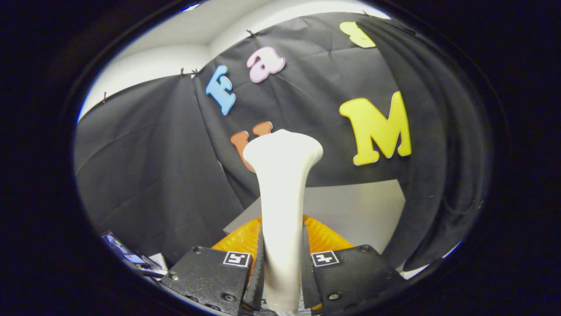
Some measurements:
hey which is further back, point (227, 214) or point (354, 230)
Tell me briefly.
Of point (227, 214) and point (354, 230), the camera is farther from point (227, 214).
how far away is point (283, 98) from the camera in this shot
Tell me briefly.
The range from the camera to point (283, 98) is 61.0 cm.
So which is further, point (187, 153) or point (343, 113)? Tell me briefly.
Out of point (187, 153) and point (343, 113), the one further from the camera is point (187, 153).
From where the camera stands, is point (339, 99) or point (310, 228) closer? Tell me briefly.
Of point (339, 99) and point (310, 228), the shallower in depth is point (310, 228).
